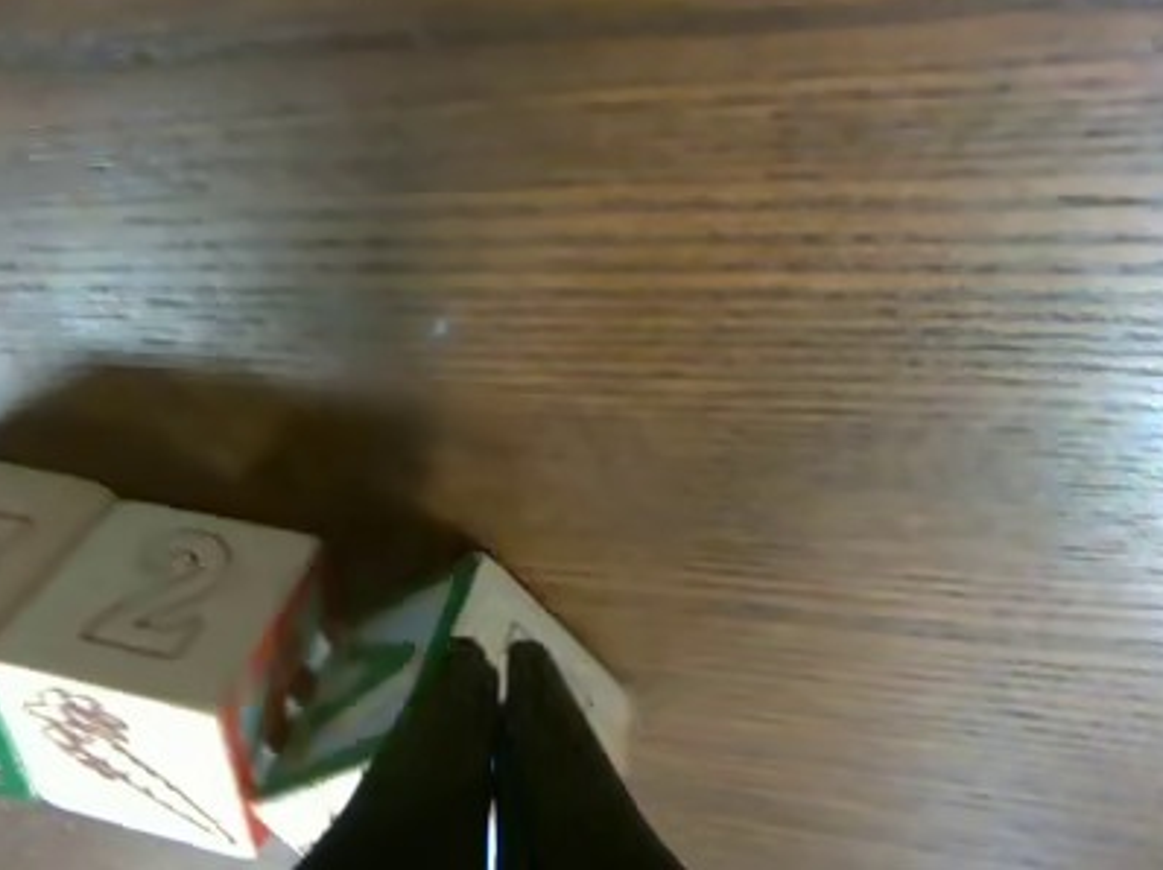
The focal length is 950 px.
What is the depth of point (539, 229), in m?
0.10
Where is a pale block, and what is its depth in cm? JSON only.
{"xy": [150, 655], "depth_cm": 11.0}
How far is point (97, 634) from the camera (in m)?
0.11
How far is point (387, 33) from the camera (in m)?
0.09
